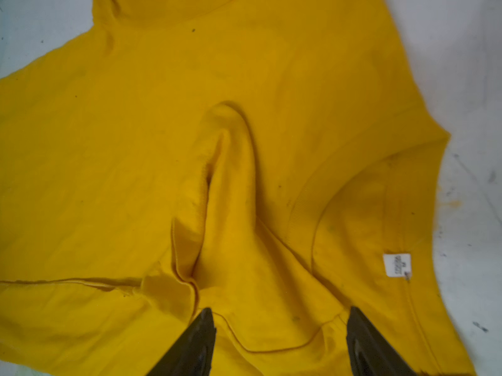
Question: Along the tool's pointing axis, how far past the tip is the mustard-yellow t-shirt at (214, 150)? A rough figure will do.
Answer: Estimated 0.09m.

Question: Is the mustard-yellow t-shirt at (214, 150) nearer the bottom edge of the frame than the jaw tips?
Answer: No.

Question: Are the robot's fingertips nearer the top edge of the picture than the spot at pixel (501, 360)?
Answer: Yes.

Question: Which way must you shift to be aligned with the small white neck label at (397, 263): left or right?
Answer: Right, no doubt.

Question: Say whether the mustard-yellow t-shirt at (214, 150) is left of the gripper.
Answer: Yes

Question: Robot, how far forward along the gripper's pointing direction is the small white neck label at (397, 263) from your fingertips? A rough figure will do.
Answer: Around 0.04m forward.

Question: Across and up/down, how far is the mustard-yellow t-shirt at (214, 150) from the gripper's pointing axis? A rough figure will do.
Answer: Move the gripper 0.05m left and 0.05m up.

